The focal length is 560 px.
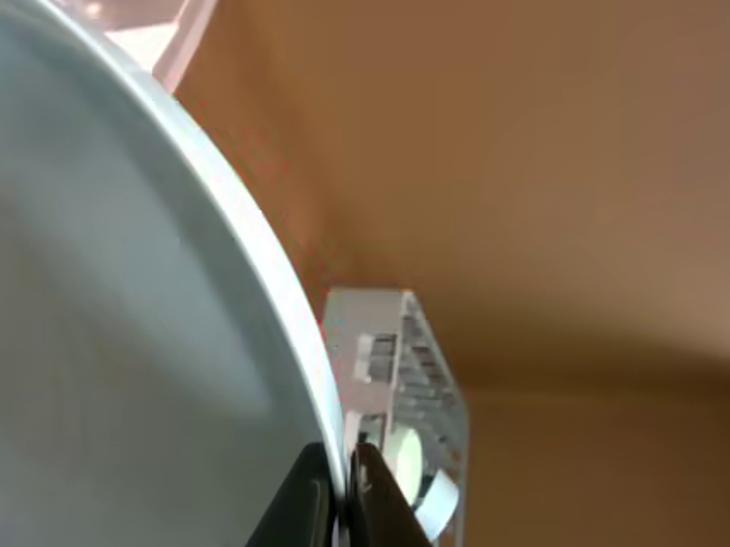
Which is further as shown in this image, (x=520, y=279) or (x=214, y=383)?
(x=520, y=279)

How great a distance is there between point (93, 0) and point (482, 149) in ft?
1.582

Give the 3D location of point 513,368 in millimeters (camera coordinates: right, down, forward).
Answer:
(289, 185, 1092)

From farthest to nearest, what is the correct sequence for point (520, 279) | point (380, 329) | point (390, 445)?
point (520, 279) → point (380, 329) → point (390, 445)

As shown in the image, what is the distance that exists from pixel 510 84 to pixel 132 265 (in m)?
0.585

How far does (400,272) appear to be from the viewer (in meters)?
0.928

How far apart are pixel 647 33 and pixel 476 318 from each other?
1.806 feet

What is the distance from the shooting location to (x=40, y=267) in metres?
0.121

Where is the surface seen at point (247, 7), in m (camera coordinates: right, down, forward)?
(-0.113, -0.254, 0.524)

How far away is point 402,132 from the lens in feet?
2.308

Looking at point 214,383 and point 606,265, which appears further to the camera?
point 606,265

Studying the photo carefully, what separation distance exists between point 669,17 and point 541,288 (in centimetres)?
44.1

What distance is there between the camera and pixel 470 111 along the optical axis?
658 mm

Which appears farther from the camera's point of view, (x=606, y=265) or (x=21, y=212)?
(x=606, y=265)

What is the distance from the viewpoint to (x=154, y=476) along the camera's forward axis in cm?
12.9

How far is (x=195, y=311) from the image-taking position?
0.109 meters

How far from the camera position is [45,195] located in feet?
0.369

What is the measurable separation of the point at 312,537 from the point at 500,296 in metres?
0.890

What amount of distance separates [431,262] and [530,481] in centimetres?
50.0

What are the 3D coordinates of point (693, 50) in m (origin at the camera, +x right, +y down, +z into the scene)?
(0.315, -0.214, 0.540)

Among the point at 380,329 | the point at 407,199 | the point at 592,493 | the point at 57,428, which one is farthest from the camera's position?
the point at 592,493

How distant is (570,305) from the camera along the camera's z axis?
89.3 cm

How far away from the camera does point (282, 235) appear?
1.886 feet
